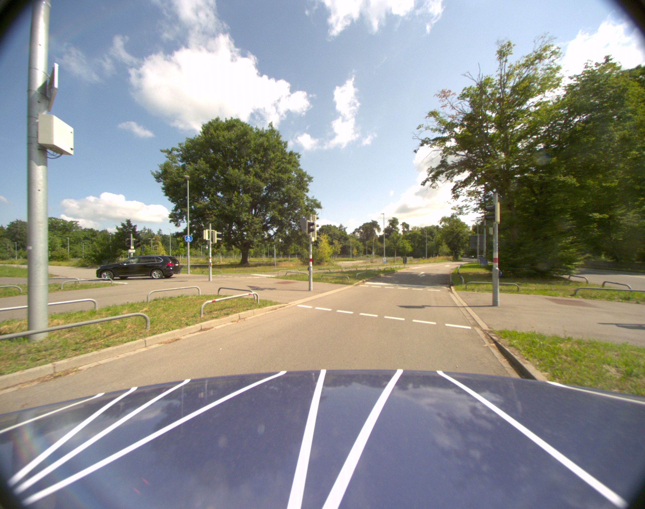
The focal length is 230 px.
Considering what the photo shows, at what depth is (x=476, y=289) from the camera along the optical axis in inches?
427

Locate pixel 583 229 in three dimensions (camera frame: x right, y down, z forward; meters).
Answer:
(35.92, -3.76, 31.26)

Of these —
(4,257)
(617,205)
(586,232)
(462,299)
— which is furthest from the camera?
(4,257)

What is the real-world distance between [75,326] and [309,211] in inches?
1045

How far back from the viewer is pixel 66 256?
41.3 meters

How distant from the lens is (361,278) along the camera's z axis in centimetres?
1528

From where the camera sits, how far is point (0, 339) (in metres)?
4.10

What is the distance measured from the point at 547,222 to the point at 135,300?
70.3 feet

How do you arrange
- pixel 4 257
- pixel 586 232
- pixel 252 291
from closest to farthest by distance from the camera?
pixel 252 291 < pixel 586 232 < pixel 4 257

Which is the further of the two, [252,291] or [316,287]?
[316,287]

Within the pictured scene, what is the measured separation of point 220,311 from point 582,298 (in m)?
13.0

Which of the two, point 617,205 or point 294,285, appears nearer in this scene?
point 294,285

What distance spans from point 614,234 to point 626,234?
4.07 ft

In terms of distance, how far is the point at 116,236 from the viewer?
97.5 ft

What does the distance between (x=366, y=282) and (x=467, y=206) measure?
1289cm

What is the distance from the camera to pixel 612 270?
24410mm

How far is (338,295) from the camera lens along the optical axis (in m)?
10.2

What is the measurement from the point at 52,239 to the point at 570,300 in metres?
67.1

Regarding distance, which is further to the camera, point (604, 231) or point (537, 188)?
point (604, 231)

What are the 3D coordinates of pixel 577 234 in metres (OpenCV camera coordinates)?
(41.95, -3.75, 37.48)

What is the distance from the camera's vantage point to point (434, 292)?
1104 cm

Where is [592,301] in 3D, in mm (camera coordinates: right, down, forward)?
(9881, 1631, 8318)

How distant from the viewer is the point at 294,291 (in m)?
10.9
